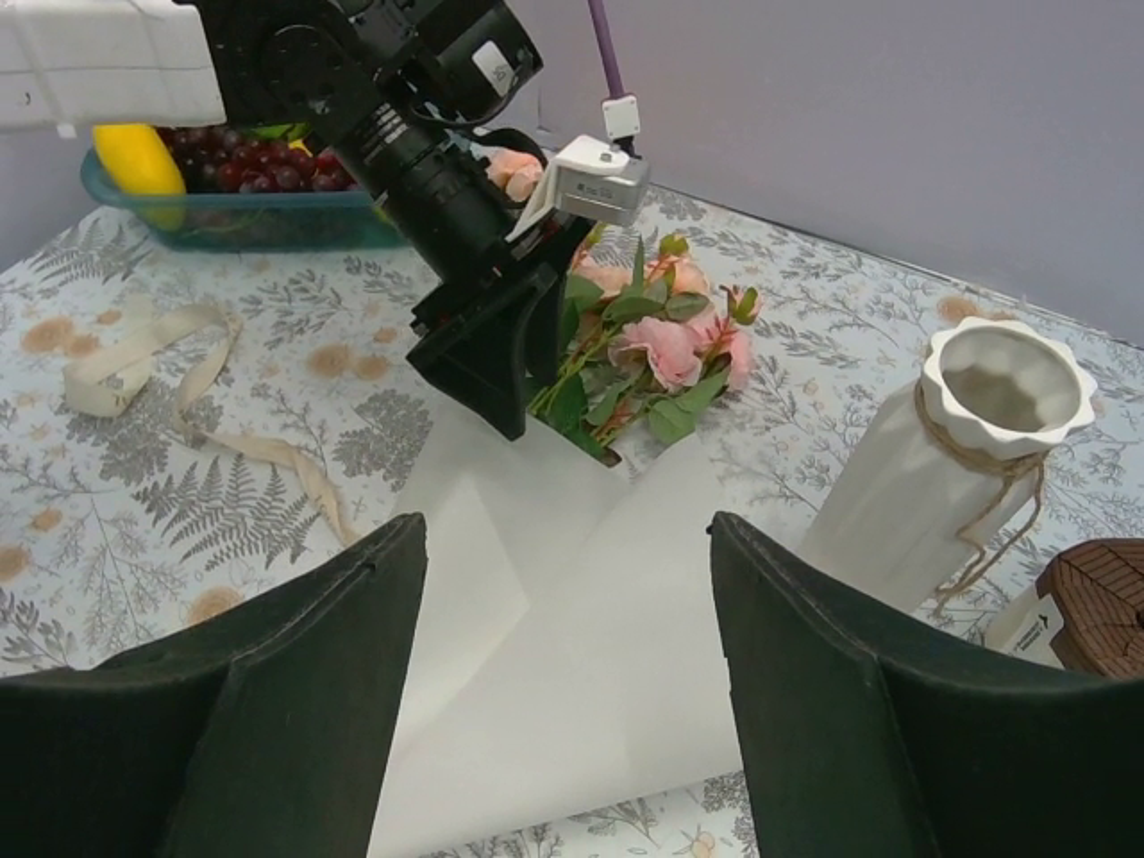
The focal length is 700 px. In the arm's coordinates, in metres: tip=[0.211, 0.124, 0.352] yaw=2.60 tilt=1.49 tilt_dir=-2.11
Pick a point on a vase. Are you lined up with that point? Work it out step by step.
Vase: pixel (948, 447)
Where the gripper would land if lowered vertically: (589, 783)
Gap right in the image ~ 0.161 m
Gap up in the image ~ 0.104 m
Image right, in the arm's axes = (cos(yaw), sin(yaw)) = (cos(2.60), sin(2.60)) = (-0.857, 0.516)
Image up, in the arm's axes = (-sin(yaw), cos(yaw)) = (-0.516, -0.857)
Move = gap right * image right + gap up * image up = 0.161 * (-0.857, 0.516) + 0.104 * (-0.516, -0.857) = (-0.192, -0.006) m
Target = tip + move = (0.211, 0.124) + (-0.192, -0.006) = (0.019, 0.118) m
Length of the move = sqrt((-0.192)**2 + (-0.006)**2) = 0.192 m
Lined up (within 0.02 m)? 0.192 >= 0.02, so no
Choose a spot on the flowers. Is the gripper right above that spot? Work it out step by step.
Flowers: pixel (662, 349)
Where the gripper would land if lowered vertically: (589, 783)
Gap right in the image ~ 0.058 m
Gap up in the image ~ 0.297 m
Image right, in the arm's axes = (cos(yaw), sin(yaw)) = (cos(2.60), sin(2.60)) = (-0.857, 0.516)
Image up, in the arm's axes = (-sin(yaw), cos(yaw)) = (-0.516, -0.857)
Move = gap right * image right + gap up * image up = 0.058 * (-0.857, 0.516) + 0.297 * (-0.516, -0.857) = (-0.203, -0.225) m
Target = tip + move = (0.211, 0.124) + (-0.203, -0.225) = (0.008, -0.101) m
Length of the move = sqrt((-0.203)**2 + (-0.225)**2) = 0.303 m
Lined up (within 0.02 m)? 0.303 >= 0.02, so no
